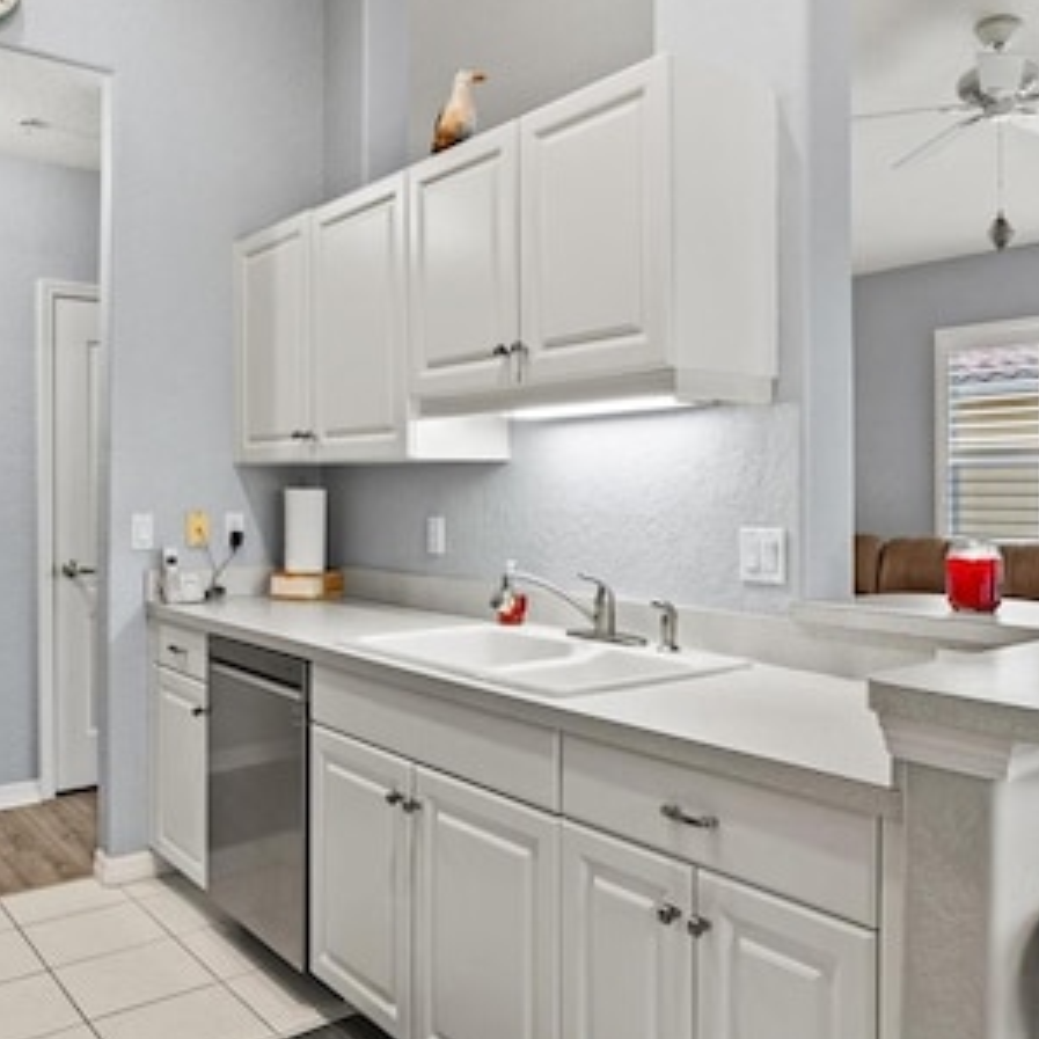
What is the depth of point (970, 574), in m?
2.008
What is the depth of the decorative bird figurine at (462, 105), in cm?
282.0
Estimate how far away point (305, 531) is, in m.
3.605
